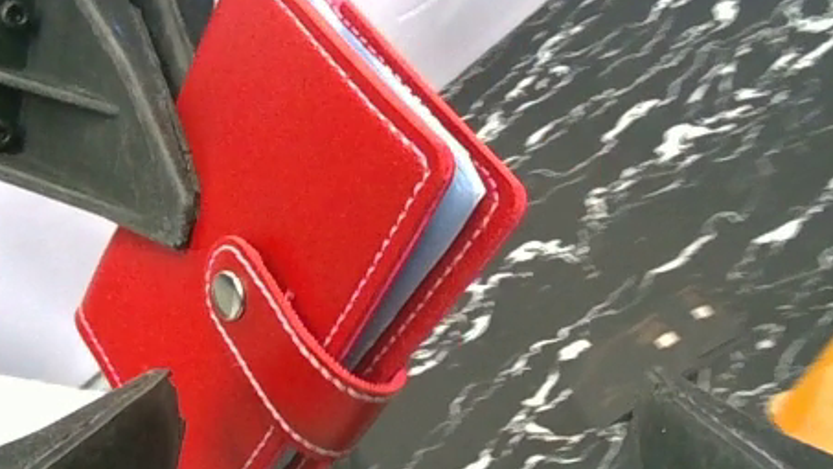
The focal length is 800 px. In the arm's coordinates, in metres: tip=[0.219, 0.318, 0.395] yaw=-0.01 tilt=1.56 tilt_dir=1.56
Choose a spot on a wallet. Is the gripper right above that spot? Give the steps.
Wallet: pixel (363, 205)
Going straight down, the gripper lands at: (405, 380)
Offset right in the picture: about 0.011 m (measured parallel to the ground, though from here the point appears left of the landing spot)
Offset up in the picture: about 0.015 m
Picture right, in the arm's axes = (cos(yaw), sin(yaw)) = (cos(-0.01), sin(-0.01)) = (1.000, -0.010)
Picture up, in the arm's axes = (-sin(yaw), cos(yaw)) = (0.010, 1.000)
Move = offset right * picture right + offset up * picture up = 0.011 * (1.000, -0.010) + 0.015 * (0.010, 1.000) = (0.011, 0.015) m
Target = tip + move = (0.219, 0.318) + (0.011, 0.015) = (0.230, 0.333) m
Distance to move = sqrt(0.011^2 + 0.015^2) = 0.019 m
Lined up (within 0.02 m)? 0.019 < 0.02, so yes
